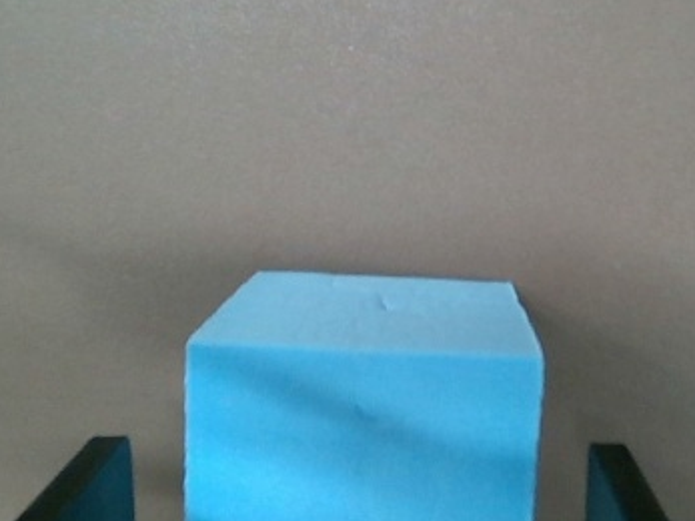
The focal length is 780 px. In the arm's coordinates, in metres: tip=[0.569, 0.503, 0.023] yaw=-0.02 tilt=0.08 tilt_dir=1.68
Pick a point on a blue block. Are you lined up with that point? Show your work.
Blue block: at (363, 473)
Where the gripper would land: (366, 457)
Error right in the image ≈ 0.002 m
Error up in the image ≈ 0.011 m (measured in the arm's xy plane; from this camera angle, the point appears below the landing spot)
Image right, in the arm's axes = (cos(yaw), sin(yaw)) = (cos(-0.02), sin(-0.02)) = (1.000, -0.020)
Image up, in the arm's axes = (-sin(yaw), cos(yaw)) = (0.020, 1.000)
Move = error right · image right + error up · image up = 0.002 · (1.000, -0.020) + 0.011 · (0.020, 1.000) = (0.002, 0.011) m
Goal = tip + move = (0.569, 0.503) + (0.002, 0.011) = (0.571, 0.514) m
Length of the move = √(0.002² + 0.011²) = 0.011 m
Lined up (within 0.02 m)? 0.011 < 0.02, so yes
